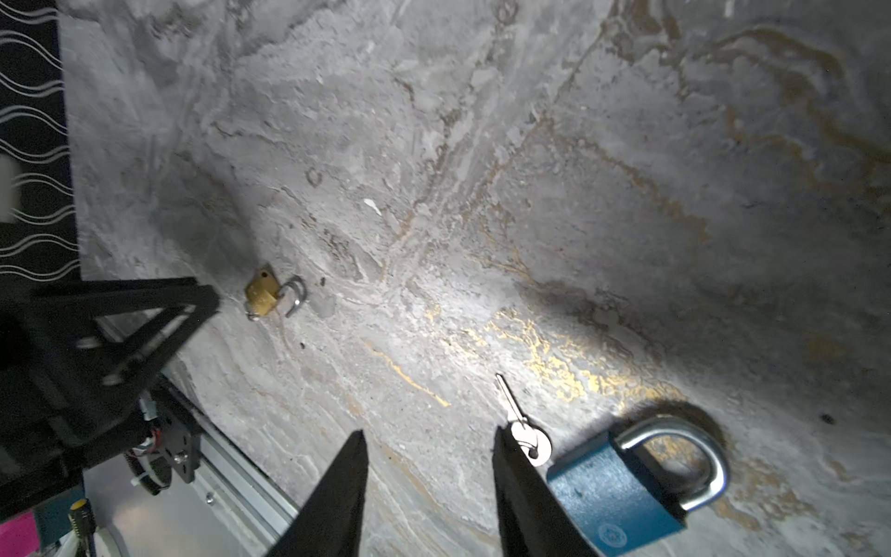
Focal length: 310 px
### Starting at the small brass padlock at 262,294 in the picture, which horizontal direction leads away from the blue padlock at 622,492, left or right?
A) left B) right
A

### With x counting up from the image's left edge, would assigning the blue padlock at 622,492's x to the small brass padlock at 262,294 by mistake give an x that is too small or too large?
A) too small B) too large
B

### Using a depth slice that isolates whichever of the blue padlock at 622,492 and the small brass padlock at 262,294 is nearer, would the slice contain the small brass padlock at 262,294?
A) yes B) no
B

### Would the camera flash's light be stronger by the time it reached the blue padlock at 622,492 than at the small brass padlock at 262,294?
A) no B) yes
B

